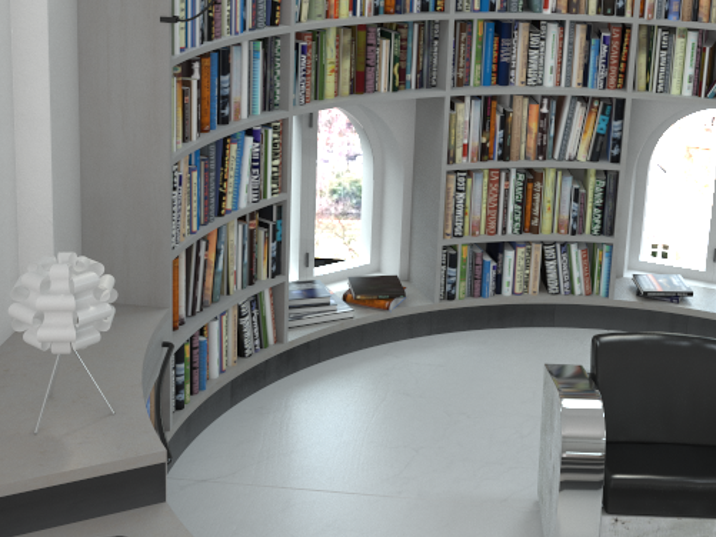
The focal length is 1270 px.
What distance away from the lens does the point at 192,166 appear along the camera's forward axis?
16.8ft

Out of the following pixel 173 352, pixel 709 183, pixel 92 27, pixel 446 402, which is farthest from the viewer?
pixel 709 183

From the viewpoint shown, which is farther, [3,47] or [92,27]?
[92,27]

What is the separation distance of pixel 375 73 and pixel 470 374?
151cm

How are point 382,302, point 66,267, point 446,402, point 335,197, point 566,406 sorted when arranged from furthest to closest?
point 335,197 → point 382,302 → point 446,402 → point 566,406 → point 66,267

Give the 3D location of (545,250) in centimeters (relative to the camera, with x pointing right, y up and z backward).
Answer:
(97, 9, -656)

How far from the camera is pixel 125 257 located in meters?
4.96

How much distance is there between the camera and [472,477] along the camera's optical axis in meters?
5.23

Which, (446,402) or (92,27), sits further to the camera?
(446,402)

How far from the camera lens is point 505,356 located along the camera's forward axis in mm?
6322

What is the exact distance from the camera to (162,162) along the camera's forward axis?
4.80 m

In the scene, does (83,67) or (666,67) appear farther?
(666,67)

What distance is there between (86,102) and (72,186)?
318 mm

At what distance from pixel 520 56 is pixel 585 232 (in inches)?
39.4

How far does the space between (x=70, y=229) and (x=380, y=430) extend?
5.32 ft

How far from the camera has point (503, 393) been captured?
5942 millimetres

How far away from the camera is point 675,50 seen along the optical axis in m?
6.14

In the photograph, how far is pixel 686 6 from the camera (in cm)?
601

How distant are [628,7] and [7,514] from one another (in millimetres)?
3802

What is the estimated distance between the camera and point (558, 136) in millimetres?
6373

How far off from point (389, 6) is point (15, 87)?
1988 millimetres

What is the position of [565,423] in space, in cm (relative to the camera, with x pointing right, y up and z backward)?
(70, -52, -433)

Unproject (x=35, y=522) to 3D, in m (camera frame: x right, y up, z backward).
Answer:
(-0.93, -0.72, -3.86)
